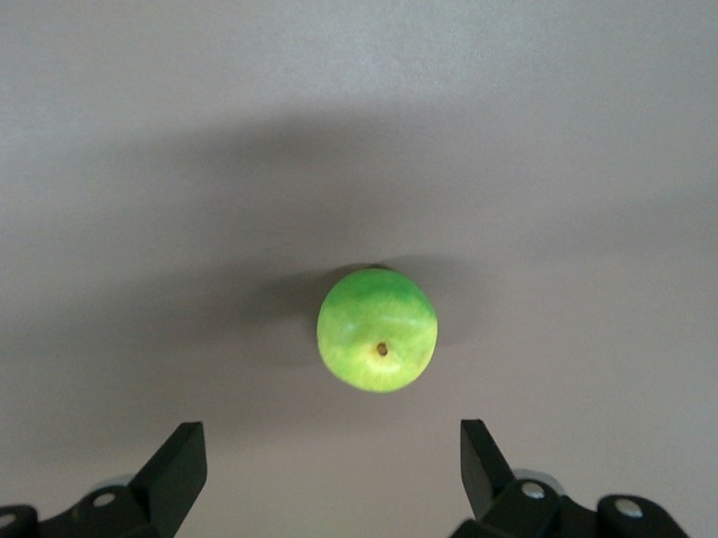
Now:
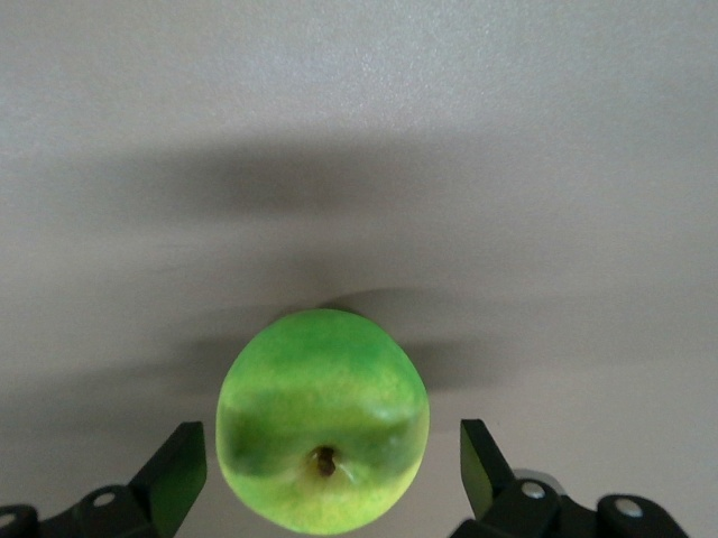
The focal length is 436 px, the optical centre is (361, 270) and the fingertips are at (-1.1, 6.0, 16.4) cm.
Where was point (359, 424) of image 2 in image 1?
[401, 326]
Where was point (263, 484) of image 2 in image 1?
[349, 360]
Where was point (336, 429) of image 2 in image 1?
[388, 329]
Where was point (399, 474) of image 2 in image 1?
[422, 356]
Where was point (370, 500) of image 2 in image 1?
[407, 370]
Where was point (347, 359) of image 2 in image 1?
[393, 292]
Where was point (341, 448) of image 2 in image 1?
[391, 340]
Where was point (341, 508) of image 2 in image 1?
[391, 374]
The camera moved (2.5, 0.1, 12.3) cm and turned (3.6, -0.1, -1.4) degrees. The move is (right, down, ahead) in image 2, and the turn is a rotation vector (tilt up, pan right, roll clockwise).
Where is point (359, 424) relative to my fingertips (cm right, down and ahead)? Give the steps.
Same point in image 1: (401, 326)
Lens distortion: small
Corrected for the turn = (401, 326) rotated by (-3.6, 0.1, 1.4) degrees = (400, 355)
Disparity in y = 355 - 424 = -69 px
Pixels from centre = 355 - 270 = 85 px
Depth = (focal length * move down - pixels from centre * move ahead) / disparity = (436 * 0.1 - 85 * 12.3) / (-69) = (43.6 - 1045.5) / (-69) = -1001.9 / (-69) = 14.5 cm
Right of the camera = (x - centre x) * depth / focal length = (359 - 361) * 14.5 / 436 = -0.1 cm
Down from the camera = (y - centre y) * depth / focal length = (424 - 270) * 14.5 / 436 = 5.1 cm
Offset = (right, down, depth) - fingertips = (-0.1, 5.1, 14.5) - (-1.1, 6.0, 16.4) = (1.0, -0.9, -1.9) cm
Would closing now pinch that exact spot? yes
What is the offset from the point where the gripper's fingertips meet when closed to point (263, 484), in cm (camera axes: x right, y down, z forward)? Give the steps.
Same point in image 1: (349, 360)
Lens distortion: small
Corrected for the turn = (349, 360) rotated by (-3.6, 0.1, 1.4) degrees = (347, 389)
Disparity in y = 389 - 484 = -95 px
Pixels from centre = 389 - 270 = 119 px
Depth = (focal length * move down - pixels from centre * move ahead) / disparity = (436 * 0.1 - 119 * 12.3) / (-95) = (43.6 - 1463.7) / (-95) = -1420.1 / (-95) = 14.9 cm
Right of the camera = (x - centre x) * depth / focal length = (263 - 361) * 14.9 / 436 = -3.3 cm
Down from the camera = (y - centre y) * depth / focal length = (484 - 270) * 14.9 / 436 = 7.3 cm
Offset = (right, down, depth) - fingertips = (-3.3, 7.3, 14.9) - (-1.1, 6.0, 16.4) = (-2.2, 1.3, -1.5) cm
Would closing now pinch that exact spot? maybe
